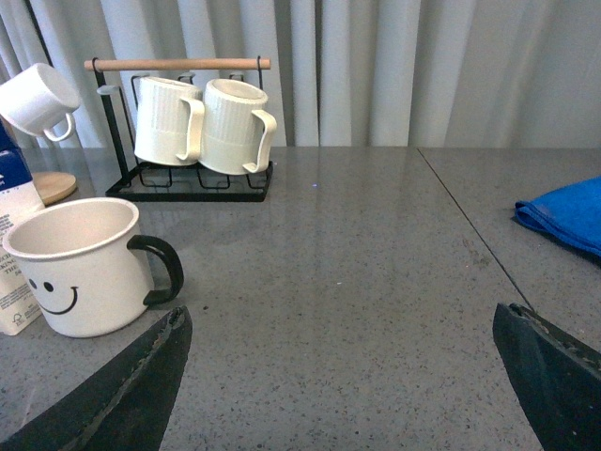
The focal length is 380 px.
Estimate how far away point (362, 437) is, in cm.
23.4
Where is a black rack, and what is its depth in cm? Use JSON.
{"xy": [187, 178], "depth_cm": 60.4}
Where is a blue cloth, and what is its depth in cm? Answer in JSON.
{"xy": [564, 215], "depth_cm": 43.7}
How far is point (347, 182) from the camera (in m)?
0.588
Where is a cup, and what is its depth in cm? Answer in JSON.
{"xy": [78, 267], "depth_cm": 26.7}
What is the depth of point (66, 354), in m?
0.293
